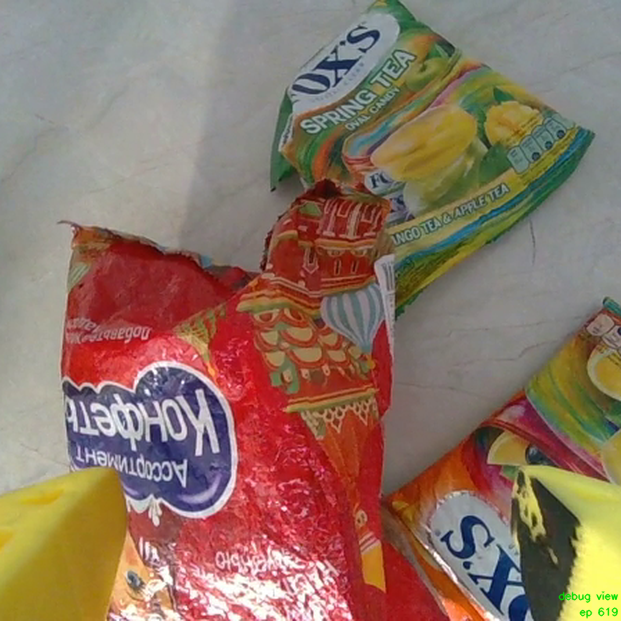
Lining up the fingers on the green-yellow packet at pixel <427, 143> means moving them 0.052 m to the right and 0.023 m up.
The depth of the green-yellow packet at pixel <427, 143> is 0.248 m.
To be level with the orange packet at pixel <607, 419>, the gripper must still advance 0.113 m.
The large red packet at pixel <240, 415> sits 0.191 m from the camera.
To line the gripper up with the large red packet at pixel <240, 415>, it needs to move 0.026 m to the left.
